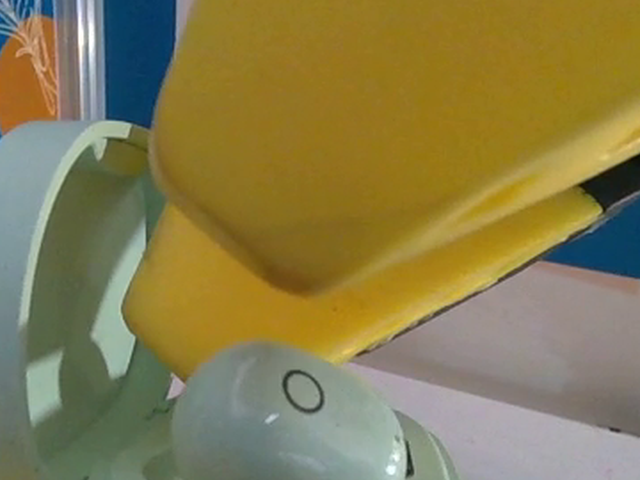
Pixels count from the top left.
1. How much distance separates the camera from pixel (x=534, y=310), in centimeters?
73.2cm
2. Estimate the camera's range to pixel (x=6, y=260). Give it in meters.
0.084m
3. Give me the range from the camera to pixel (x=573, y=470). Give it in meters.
0.591m
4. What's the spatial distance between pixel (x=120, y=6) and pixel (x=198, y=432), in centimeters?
82.8cm
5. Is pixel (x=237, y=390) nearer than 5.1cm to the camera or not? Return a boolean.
false
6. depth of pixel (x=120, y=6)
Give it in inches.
31.9in
